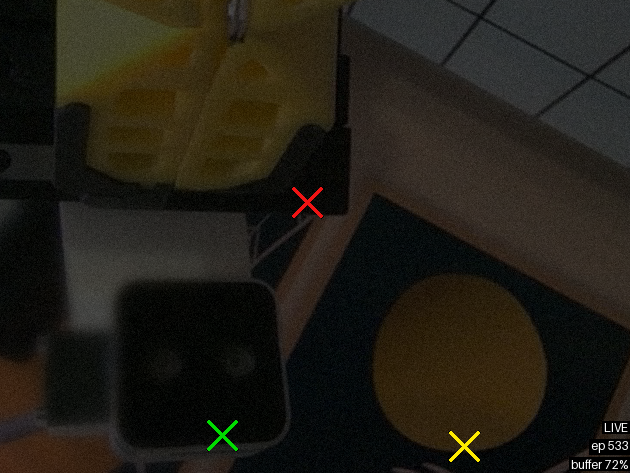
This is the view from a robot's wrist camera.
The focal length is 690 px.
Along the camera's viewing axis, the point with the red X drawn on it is 18.1 centimetres out.
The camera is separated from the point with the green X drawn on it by 16.5 centimetres.
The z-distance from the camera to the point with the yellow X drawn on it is 69.1 centimetres.
